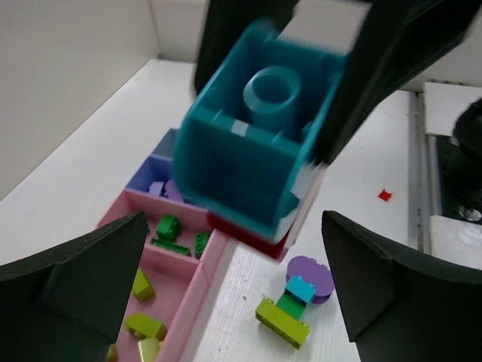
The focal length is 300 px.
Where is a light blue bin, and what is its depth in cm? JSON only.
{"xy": [265, 120], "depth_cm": 7.7}
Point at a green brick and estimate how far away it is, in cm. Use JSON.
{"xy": [288, 303], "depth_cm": 35.3}
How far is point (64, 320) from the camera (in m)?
0.08
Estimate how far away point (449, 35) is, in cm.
9.6
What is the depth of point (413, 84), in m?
0.71
